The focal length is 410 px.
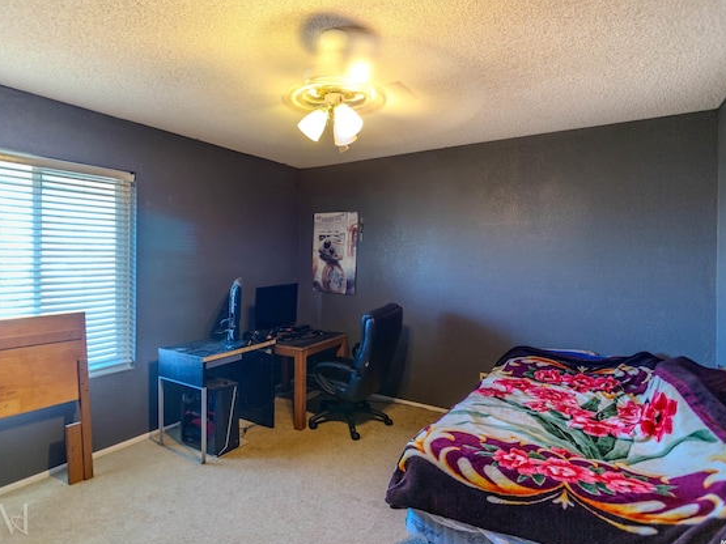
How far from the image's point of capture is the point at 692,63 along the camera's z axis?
2.08m

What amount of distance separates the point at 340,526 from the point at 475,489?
0.89 m

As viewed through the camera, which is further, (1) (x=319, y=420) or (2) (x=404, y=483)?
(1) (x=319, y=420)

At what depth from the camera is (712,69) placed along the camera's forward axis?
7.08 ft

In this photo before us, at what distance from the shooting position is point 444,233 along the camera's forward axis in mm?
3686

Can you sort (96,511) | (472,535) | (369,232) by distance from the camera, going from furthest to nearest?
(369,232)
(96,511)
(472,535)

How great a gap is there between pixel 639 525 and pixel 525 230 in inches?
92.0

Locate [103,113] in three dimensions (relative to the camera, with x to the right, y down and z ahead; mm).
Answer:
(-1764, -1079, 2699)

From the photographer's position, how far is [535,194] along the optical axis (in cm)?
331

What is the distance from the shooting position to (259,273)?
159 inches

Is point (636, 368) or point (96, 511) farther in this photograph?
point (636, 368)

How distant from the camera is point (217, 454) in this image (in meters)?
2.78

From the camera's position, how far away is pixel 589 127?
3.09 m

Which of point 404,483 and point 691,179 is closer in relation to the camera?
point 404,483

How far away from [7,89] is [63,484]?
235 cm

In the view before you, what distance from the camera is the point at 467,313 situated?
3596 millimetres

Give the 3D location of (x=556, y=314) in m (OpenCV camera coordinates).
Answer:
(1.49, 0.33, 3.26)

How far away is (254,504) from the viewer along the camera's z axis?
2248mm

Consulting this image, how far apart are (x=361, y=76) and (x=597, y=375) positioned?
7.87 ft

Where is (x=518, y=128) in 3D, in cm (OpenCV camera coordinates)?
(115, -107, 312)

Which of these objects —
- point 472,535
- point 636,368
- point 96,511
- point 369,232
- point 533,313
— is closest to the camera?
point 472,535

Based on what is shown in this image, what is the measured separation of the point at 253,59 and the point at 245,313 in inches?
98.3

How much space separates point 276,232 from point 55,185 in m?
2.04
